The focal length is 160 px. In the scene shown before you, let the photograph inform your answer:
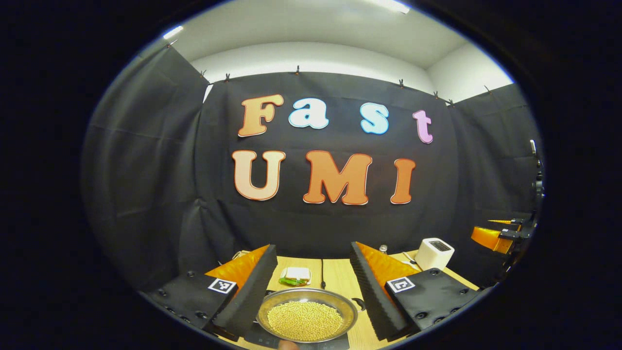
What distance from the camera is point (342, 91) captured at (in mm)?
836

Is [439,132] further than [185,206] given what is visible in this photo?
Yes

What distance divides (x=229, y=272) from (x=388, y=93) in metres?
1.202

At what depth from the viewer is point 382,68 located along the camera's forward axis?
2.845 ft

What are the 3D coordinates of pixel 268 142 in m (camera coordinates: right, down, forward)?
(-0.238, -0.224, 0.846)

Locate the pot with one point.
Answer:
(306,318)

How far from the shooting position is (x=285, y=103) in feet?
2.774

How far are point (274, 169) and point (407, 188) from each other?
0.811 meters

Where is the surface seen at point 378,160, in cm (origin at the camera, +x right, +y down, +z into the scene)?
(38.5, -11.0, 82.2)

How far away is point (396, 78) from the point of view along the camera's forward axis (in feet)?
2.825

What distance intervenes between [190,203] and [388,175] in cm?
122.7

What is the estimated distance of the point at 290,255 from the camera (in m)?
0.853

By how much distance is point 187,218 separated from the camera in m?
0.704

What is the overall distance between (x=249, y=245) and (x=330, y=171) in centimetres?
73.7

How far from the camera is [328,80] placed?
2.770 feet

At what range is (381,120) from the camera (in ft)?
2.675
